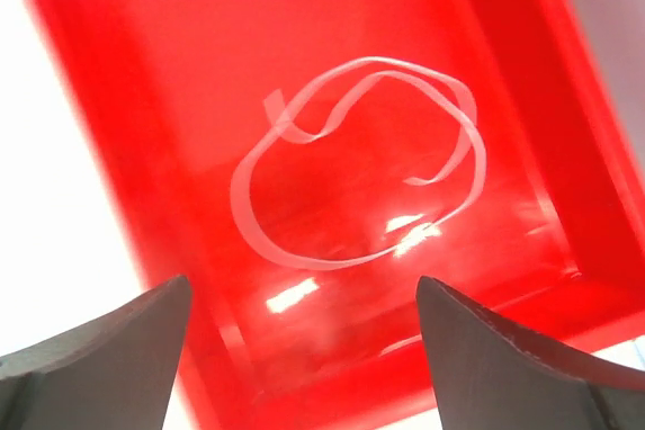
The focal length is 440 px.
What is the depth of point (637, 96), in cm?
28.1
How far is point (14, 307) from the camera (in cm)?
36.7
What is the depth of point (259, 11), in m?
0.34
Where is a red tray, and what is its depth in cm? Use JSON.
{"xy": [304, 357], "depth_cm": 33.5}
